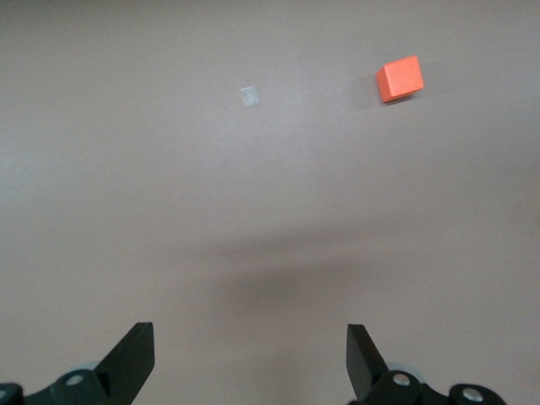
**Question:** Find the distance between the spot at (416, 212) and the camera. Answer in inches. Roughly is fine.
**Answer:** Approximately 22 inches

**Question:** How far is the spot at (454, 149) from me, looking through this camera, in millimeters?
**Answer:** Approximately 537 millimeters

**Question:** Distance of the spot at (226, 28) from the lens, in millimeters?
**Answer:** Approximately 527 millimeters

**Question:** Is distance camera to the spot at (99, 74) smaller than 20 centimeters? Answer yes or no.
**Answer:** No

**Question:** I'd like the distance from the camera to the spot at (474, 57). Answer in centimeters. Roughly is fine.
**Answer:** Approximately 52 centimeters

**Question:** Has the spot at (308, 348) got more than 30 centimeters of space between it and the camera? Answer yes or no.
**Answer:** Yes

